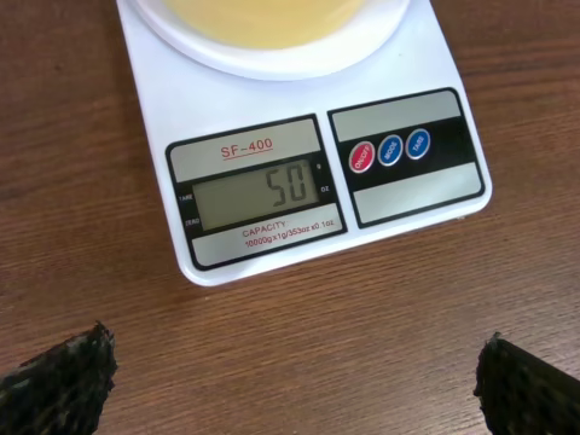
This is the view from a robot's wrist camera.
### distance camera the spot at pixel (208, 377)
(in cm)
17.1 cm

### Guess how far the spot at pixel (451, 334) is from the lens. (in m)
0.187 m

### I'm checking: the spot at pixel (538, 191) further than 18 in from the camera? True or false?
False

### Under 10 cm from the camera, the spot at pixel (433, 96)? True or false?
False

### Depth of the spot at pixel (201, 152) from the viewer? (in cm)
17.1 cm

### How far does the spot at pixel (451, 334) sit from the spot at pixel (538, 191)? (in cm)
9.4 cm

